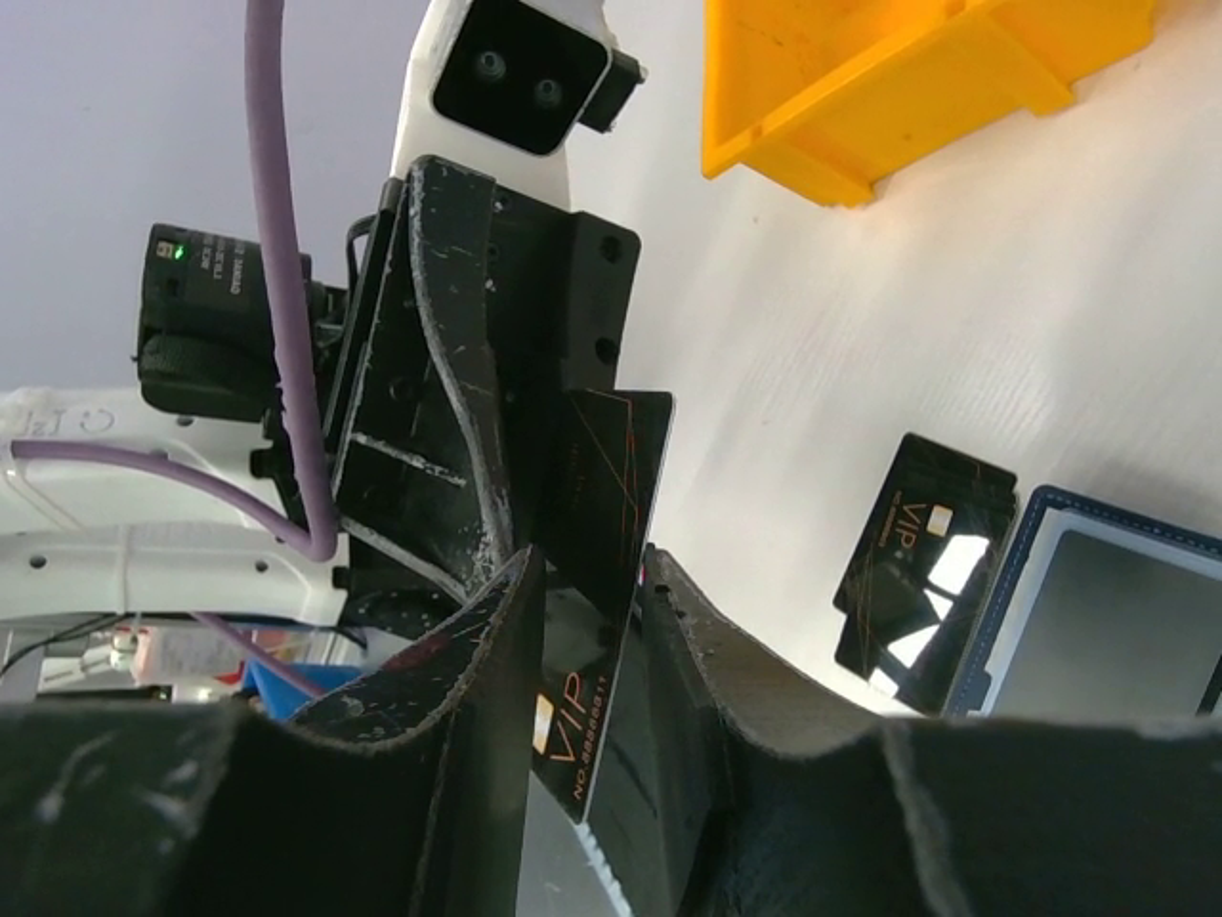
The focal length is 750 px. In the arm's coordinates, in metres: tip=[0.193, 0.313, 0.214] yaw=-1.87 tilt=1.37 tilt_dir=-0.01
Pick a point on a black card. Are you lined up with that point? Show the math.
Black card: pixel (909, 597)
Where the gripper would land if lowered vertically: (609, 569)
Error right in the picture ≈ -0.053 m, ignoring height (the point only appears right of the landing spot because of the viewpoint)
Error up in the picture ≈ 0.021 m, ignoring height (the point only appears below the landing spot because of the viewpoint)
Picture right, in the arm's axes = (cos(yaw), sin(yaw)) = (cos(-1.87), sin(-1.87)) = (-0.295, -0.956)
Picture up, in the arm's axes = (-sin(yaw), cos(yaw)) = (0.956, -0.295)
Move = error right · picture right + error up · picture up = -0.053 · (-0.295, -0.956) + 0.021 · (0.956, -0.295) = (0.036, 0.044) m
New position = tip + move = (0.193, 0.313) + (0.036, 0.044) = (0.229, 0.357) m
Distance to move = √(0.036² + 0.044²) = 0.057 m
Lined up (within 0.02 m)? 0.057 ≥ 0.02, so no
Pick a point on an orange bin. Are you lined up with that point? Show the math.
Orange bin: pixel (829, 94)
Where the gripper would land if lowered vertically: (609, 569)
Error right in the picture ≈ -0.005 m, ignoring height (the point only appears right of the landing spot because of the viewpoint)
Error up in the picture ≈ 0.197 m
Picture right, in the arm's axes = (cos(yaw), sin(yaw)) = (cos(-1.87), sin(-1.87)) = (-0.295, -0.956)
Picture up, in the arm's axes = (-sin(yaw), cos(yaw)) = (0.956, -0.295)
Move = error right · picture right + error up · picture up = -0.005 · (-0.295, -0.956) + 0.197 · (0.956, -0.295) = (0.190, -0.053) m
New position = tip + move = (0.193, 0.313) + (0.190, -0.053) = (0.383, 0.260) m
Distance to move = √(0.190² + (-0.053)²) = 0.197 m
Lined up (within 0.02 m)? 0.197 ≥ 0.02, so no
